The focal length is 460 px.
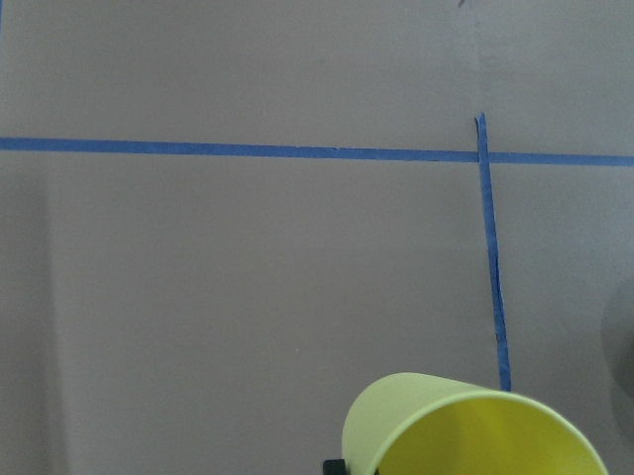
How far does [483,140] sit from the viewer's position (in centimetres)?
41.2

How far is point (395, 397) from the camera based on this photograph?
0.194 m

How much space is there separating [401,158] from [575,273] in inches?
7.30

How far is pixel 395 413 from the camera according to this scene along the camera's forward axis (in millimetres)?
174

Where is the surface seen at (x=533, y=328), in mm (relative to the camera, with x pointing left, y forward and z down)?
(-184, 393, 75)

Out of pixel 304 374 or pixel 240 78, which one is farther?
pixel 240 78

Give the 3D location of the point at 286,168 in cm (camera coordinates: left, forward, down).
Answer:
(2.5, 37.7, -5.9)

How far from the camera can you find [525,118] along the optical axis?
42.4 centimetres

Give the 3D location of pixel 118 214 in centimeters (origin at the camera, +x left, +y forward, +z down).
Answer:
(15.0, 34.8, -2.0)

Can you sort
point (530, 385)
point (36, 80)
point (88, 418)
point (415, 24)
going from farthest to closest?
point (415, 24), point (530, 385), point (36, 80), point (88, 418)

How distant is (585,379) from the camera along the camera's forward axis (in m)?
0.394

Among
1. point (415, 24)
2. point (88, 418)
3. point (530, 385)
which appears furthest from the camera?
point (415, 24)

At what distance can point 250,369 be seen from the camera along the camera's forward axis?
347mm

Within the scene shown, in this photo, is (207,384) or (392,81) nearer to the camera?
(207,384)

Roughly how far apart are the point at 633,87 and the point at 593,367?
27.6 cm

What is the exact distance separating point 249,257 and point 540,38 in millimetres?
347

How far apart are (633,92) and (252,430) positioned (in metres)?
0.472

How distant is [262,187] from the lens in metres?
0.371

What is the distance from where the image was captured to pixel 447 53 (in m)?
0.419

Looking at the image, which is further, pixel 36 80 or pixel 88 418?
pixel 36 80

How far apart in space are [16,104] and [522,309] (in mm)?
437

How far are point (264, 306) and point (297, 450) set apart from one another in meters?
0.110

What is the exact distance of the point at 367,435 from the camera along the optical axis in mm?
172
